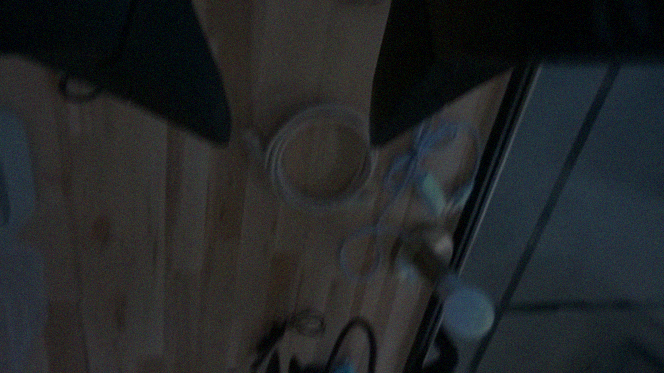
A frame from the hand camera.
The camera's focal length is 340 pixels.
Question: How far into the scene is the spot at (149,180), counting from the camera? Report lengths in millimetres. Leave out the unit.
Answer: 374

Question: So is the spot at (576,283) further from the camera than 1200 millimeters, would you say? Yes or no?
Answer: Yes

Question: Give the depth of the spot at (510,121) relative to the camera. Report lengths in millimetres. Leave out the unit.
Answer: 454

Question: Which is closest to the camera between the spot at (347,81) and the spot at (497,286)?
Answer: spot at (347,81)

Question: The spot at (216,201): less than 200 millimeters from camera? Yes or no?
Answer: No

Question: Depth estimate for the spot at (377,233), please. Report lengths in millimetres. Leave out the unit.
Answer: 480

